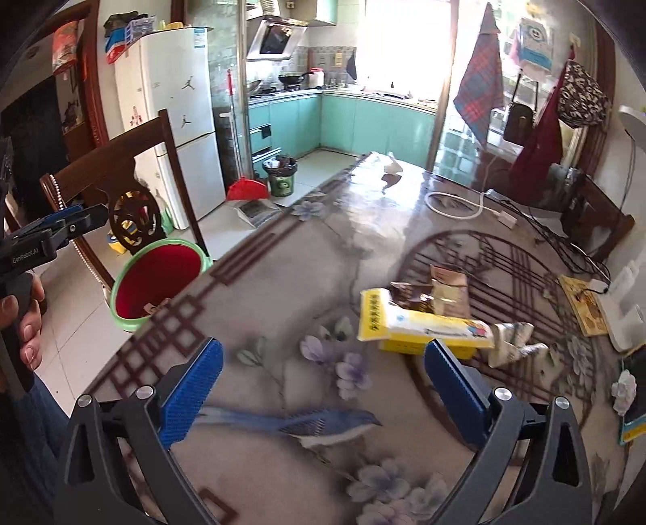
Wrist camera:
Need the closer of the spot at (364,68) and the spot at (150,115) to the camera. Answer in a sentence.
Of the spot at (364,68) and the spot at (150,115), the one in front from the camera's view is the spot at (150,115).
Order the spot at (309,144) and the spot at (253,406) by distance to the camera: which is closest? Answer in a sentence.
Of the spot at (309,144) and the spot at (253,406), the camera is closer to the spot at (253,406).
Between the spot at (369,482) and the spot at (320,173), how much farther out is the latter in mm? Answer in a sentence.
Along the viewing axis, the spot at (320,173) lies beyond the spot at (369,482) by 2126 mm.
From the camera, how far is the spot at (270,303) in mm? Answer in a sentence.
Seen from the camera, the spot at (270,303) lies at a depth of 302 mm.
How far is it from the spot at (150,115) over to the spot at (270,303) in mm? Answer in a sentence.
From the spot at (150,115) to the spot at (270,303) it is 1508 mm.
